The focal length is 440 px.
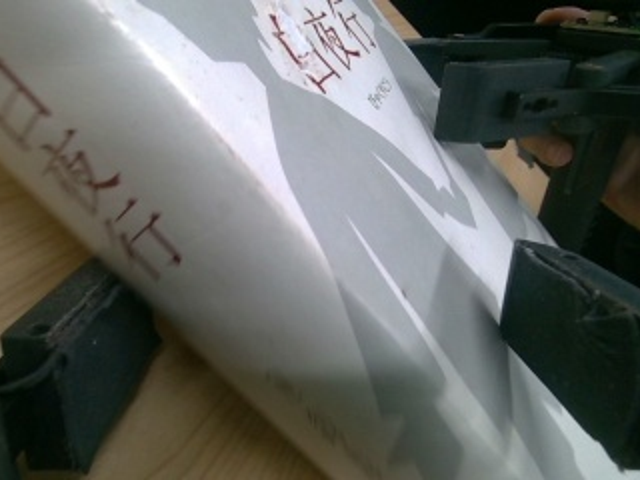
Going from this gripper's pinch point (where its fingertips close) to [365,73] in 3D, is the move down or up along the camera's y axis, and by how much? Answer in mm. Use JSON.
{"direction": "up", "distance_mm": 54}

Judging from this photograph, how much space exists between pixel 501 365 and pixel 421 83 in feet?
0.36

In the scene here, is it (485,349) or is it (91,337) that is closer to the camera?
(91,337)

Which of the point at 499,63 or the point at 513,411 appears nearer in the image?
the point at 513,411

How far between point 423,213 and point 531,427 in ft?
0.16

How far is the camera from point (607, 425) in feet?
0.23

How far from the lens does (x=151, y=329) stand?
0.277 ft

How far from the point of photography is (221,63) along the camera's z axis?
0.07 metres

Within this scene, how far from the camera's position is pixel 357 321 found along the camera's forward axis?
0.07 metres

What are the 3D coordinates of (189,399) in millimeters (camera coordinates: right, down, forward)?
(-31, 38, 100)

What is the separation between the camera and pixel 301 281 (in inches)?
2.76

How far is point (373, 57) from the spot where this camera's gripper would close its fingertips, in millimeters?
72

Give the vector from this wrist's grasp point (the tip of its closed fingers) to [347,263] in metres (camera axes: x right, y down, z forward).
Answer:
(0.005, -0.004, -0.042)

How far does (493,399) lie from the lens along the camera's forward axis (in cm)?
8.7

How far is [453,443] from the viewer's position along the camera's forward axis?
8.9 cm

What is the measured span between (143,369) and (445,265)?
67 mm

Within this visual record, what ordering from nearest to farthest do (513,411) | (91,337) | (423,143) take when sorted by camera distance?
(91,337) → (513,411) → (423,143)

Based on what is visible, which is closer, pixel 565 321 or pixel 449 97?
pixel 565 321

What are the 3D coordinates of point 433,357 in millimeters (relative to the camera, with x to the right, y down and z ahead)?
(22, 23, 88)

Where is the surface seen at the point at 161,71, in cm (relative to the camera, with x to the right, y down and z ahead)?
(-2.3, -2.5, 6.2)

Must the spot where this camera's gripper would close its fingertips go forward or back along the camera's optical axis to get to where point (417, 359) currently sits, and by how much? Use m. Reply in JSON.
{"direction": "back", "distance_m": 0.033}

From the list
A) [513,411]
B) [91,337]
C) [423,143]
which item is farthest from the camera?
[423,143]

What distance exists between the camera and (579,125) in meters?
0.15

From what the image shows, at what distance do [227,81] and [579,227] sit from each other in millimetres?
182

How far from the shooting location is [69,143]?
2.72 inches

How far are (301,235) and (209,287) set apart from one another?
0.069ft

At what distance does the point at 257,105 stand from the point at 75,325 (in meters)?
0.04
